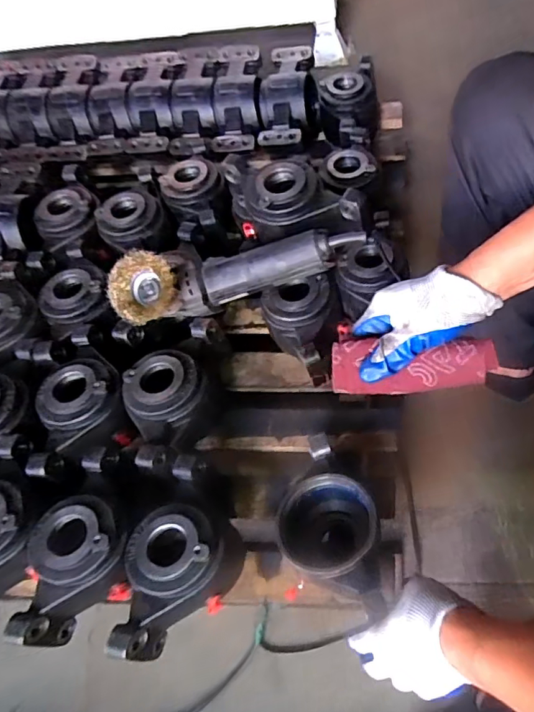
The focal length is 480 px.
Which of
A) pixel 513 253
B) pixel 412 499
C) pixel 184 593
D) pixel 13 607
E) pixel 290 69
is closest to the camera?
pixel 513 253

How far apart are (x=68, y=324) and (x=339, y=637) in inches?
23.94

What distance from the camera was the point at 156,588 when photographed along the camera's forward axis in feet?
1.805

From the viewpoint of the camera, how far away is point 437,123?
1.086m

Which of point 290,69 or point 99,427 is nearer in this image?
point 99,427

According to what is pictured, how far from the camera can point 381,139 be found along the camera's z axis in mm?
1007

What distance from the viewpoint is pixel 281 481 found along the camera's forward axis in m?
0.670

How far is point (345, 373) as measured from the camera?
459 mm

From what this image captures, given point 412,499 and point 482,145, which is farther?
point 412,499

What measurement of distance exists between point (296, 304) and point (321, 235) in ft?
0.331

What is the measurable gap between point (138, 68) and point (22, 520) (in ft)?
3.044

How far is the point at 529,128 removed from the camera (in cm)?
40.7

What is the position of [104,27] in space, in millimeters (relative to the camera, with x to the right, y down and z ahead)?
(-374, -844, 1521)

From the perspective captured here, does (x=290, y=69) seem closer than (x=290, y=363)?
No

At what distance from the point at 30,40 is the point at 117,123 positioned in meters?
0.594

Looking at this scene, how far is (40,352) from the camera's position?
0.804m

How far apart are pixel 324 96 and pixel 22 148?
24.43 inches

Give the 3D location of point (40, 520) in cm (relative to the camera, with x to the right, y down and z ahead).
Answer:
(-24.8, 20.0, 63.5)

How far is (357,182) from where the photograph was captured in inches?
32.40

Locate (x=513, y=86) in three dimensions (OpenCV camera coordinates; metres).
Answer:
(0.226, -0.240, 0.419)

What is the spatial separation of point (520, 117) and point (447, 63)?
104.7 cm

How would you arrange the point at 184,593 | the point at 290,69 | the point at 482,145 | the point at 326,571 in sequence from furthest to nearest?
the point at 290,69, the point at 184,593, the point at 326,571, the point at 482,145

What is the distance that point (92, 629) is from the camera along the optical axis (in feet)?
2.577
